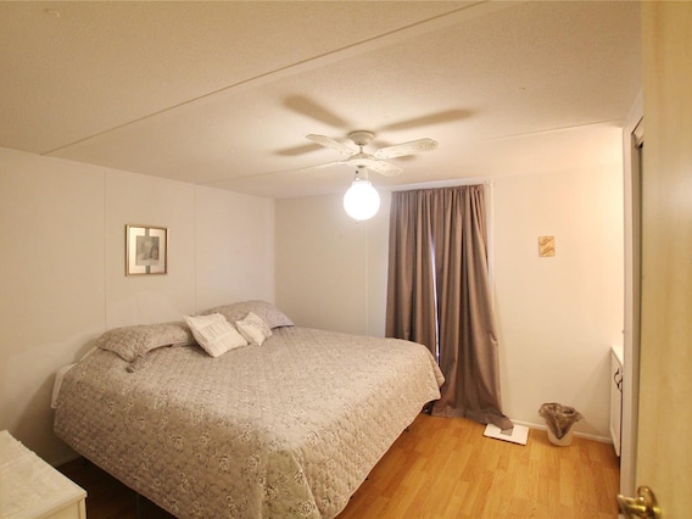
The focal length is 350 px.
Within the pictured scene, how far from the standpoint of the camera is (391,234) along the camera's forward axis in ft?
11.9

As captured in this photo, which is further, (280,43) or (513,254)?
(513,254)

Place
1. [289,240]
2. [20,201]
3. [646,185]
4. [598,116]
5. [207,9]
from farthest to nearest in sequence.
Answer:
1. [289,240]
2. [20,201]
3. [598,116]
4. [207,9]
5. [646,185]

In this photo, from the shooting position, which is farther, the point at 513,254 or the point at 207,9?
the point at 513,254

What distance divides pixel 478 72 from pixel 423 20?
42 centimetres

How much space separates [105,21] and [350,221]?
2967mm

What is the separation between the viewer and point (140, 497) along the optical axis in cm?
205

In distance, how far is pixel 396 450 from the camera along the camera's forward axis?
2.76 meters

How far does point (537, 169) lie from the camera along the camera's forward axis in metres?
2.99

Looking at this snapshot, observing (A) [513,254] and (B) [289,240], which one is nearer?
(A) [513,254]

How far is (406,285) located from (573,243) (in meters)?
1.48

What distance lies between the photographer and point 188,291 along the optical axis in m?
3.40

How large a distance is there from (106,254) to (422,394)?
109 inches

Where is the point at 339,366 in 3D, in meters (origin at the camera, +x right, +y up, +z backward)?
(-0.05, -0.76, -2.47)

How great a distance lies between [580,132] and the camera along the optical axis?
2072 mm

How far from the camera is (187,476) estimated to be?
5.37 feet

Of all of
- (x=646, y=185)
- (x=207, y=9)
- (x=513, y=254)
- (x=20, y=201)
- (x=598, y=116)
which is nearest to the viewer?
(x=646, y=185)

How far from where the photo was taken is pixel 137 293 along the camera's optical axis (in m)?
3.00

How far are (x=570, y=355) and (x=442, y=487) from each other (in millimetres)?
1594

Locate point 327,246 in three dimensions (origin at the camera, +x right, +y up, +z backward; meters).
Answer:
(-0.22, 0.15, -4.08)

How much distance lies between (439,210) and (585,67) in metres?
2.06

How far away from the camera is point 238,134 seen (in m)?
2.06

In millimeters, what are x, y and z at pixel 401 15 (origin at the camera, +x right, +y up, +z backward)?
(167, 740, -1052)
